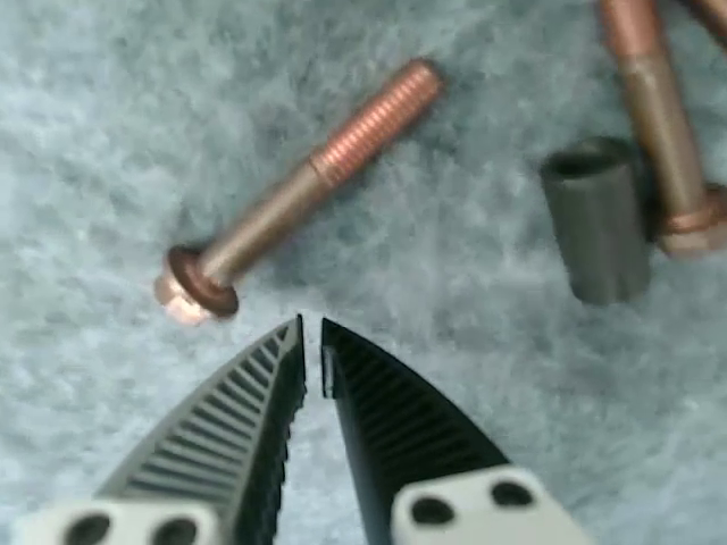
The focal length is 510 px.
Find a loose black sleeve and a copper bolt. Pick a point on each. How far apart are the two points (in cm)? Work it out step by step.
Loose black sleeve: at (596, 221), depth ≈ 10.8 cm
Copper bolt: at (301, 187), depth ≈ 11.1 cm
Gap in the image plane ≈ 6.3 cm
Depth gap = 11.1 − 10.8 = 0.3 cm
Distance = √(gap in the image plane² + depth gap²) = √(6.3² + 0.3²) = 6.3 cm
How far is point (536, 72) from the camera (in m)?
0.11
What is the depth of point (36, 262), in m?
0.12
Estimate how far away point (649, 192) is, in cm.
12.0
